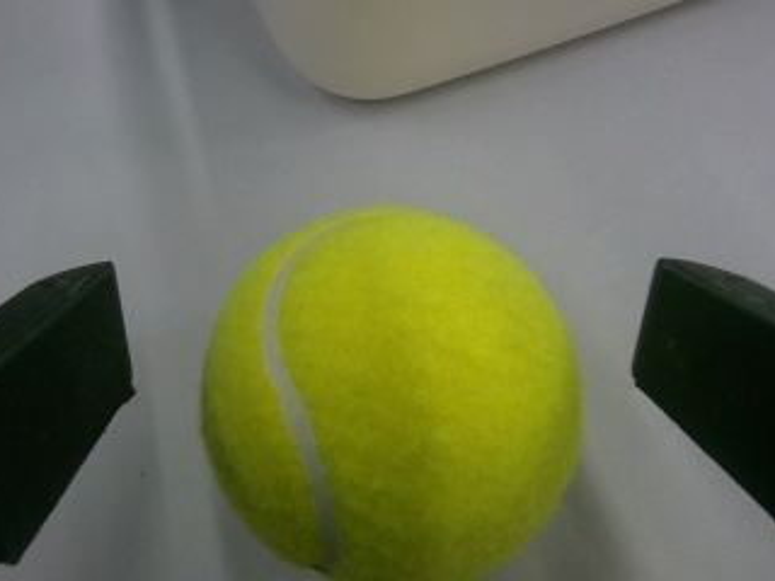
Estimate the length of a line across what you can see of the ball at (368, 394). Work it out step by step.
True size ≈ 6.1 cm
Endpoints: (202, 394), (580, 394)
Apparent size = 580 − 202 = 378 px
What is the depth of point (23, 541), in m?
0.063
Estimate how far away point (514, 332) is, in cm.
7.7
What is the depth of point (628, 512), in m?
0.117
